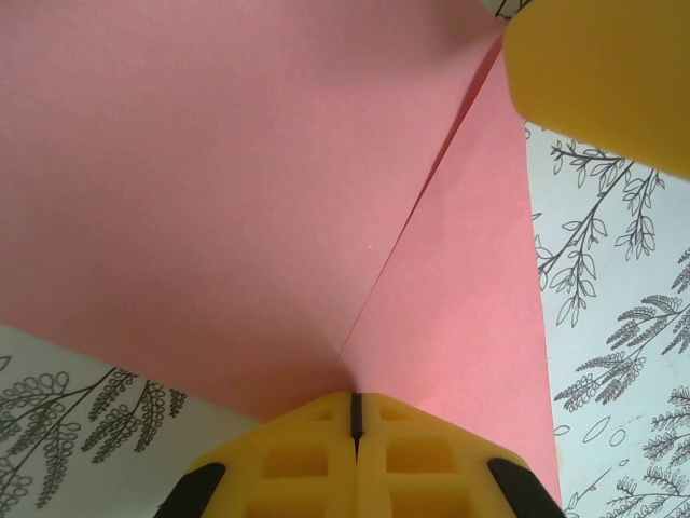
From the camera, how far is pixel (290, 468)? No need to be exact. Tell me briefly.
The camera's distance to pixel (290, 468) comes out to 71mm.
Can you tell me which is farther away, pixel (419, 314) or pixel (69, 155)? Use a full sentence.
Given pixel (419, 314) and pixel (69, 155), the farther one from the lens is pixel (419, 314).
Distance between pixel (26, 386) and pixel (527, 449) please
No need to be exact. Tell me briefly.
The distance from pixel (26, 386) to pixel (527, 449) is 121mm.
